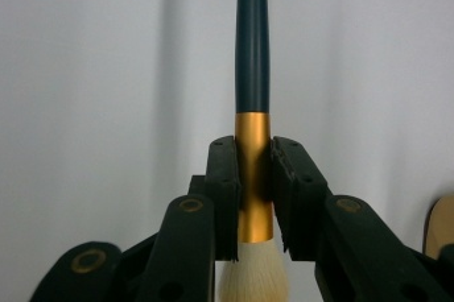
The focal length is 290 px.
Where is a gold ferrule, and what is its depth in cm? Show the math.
Position in the image: (251, 121)
Edge pixels: (251, 112), (256, 241)
Apparent span = √((256 - 251)² + (241 - 112)²) = 129 px
True span ≈ 3.7 cm
Distance from the camera = focal length · true span / apparent span = 290 · 3.7 / 129 = 8.3 cm
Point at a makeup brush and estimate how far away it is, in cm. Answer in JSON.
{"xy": [254, 281], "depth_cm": 8.0}
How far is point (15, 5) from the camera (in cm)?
14.8
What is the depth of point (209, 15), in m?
0.17
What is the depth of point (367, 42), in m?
0.19
